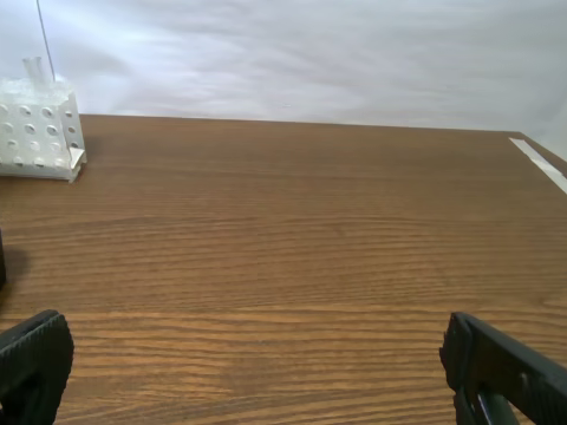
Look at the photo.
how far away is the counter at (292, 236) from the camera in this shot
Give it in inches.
15.1 inches
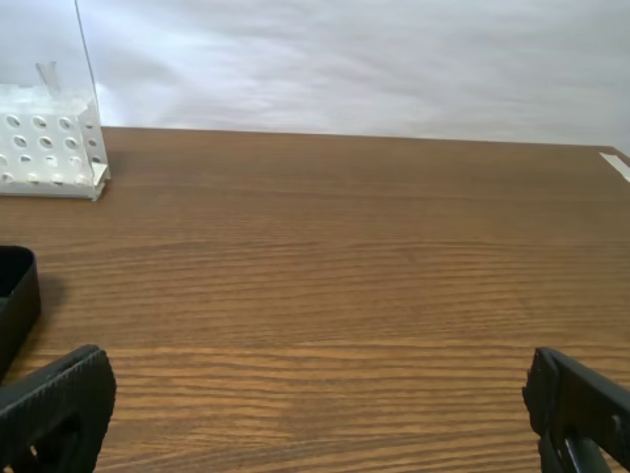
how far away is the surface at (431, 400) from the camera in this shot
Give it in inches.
10.8 inches
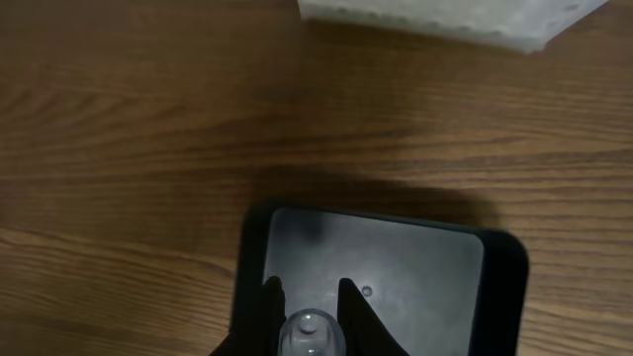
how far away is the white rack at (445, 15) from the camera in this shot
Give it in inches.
8.8 inches
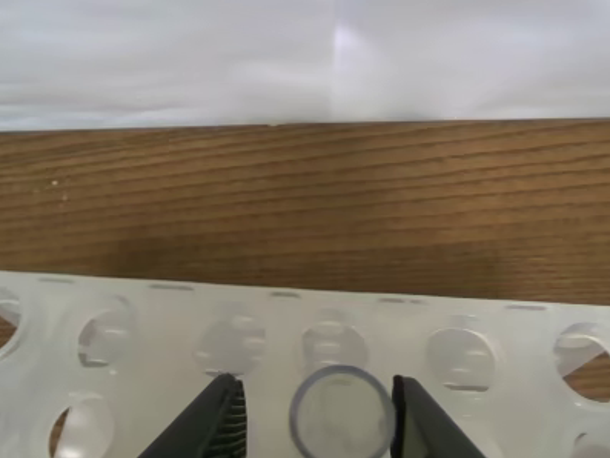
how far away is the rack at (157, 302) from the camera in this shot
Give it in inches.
5.2 inches
